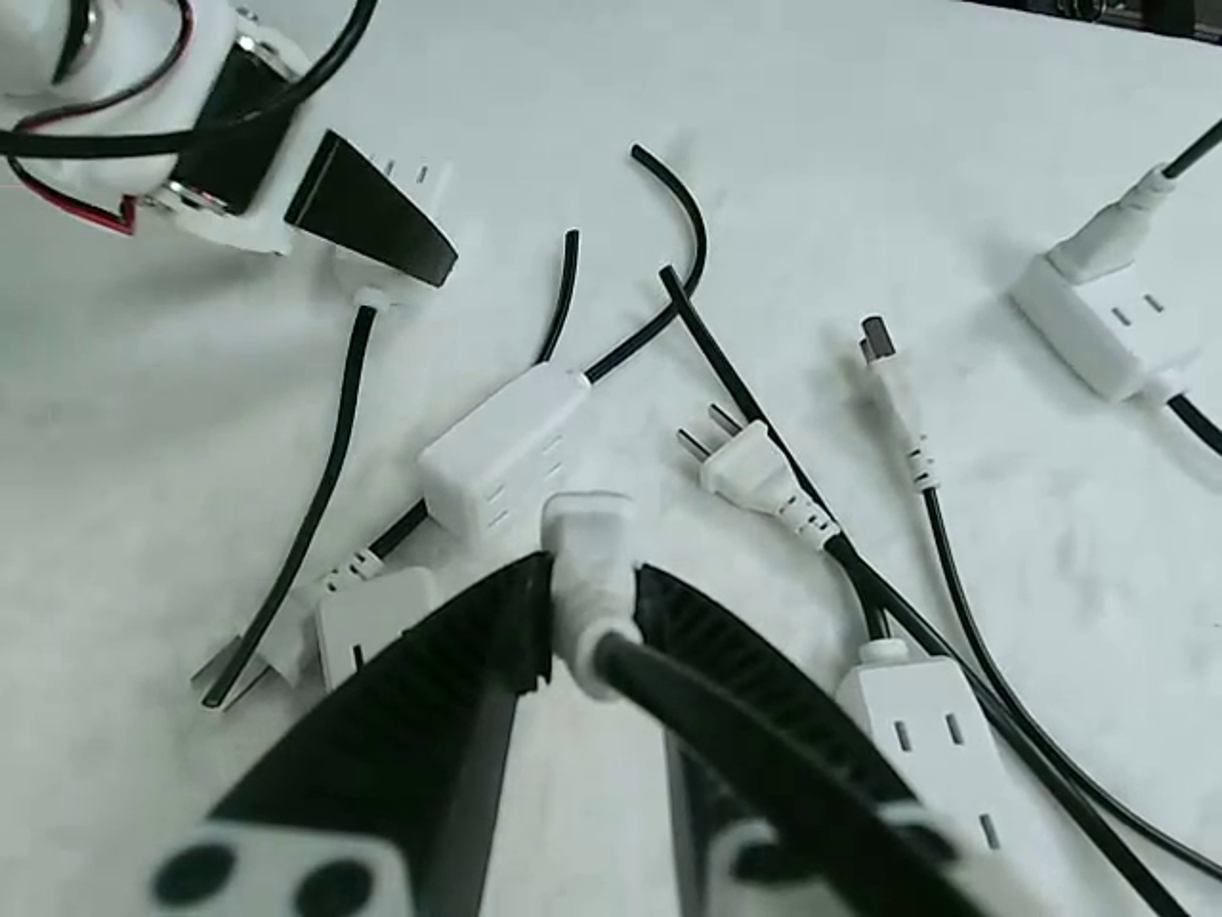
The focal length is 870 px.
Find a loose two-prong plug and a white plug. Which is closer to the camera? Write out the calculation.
Loose two-prong plug: pixel (755, 470), depth ≈ 23.8 cm
White plug: pixel (589, 574), depth ≈ 12.1 cm
Comparison: 12.1 < 23.8
Answer: white plug
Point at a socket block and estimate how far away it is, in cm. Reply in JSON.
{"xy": [501, 449], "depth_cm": 22.1}
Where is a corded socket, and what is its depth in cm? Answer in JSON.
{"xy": [1108, 316], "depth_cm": 25.2}
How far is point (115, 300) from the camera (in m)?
0.30
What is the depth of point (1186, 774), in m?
0.21
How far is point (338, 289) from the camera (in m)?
0.29
